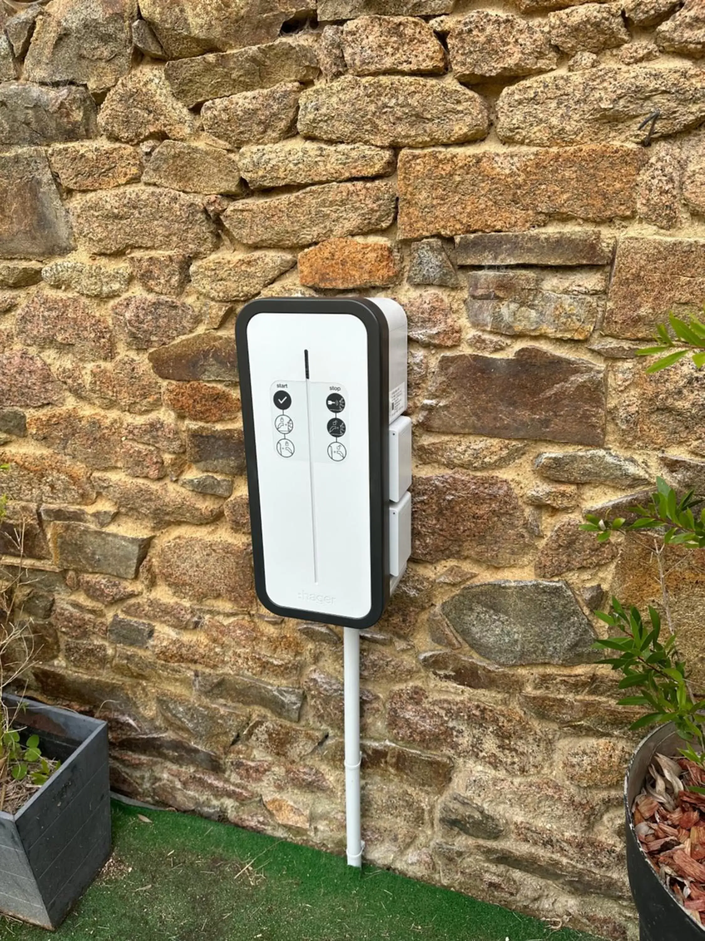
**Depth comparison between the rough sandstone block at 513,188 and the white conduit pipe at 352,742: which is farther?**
the white conduit pipe

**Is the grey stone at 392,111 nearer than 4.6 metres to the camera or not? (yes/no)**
yes

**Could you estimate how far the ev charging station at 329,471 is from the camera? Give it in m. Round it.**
around 2.2 metres

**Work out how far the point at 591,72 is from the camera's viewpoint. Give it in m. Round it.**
around 2.0 metres

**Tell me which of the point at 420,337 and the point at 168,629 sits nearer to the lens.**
the point at 420,337

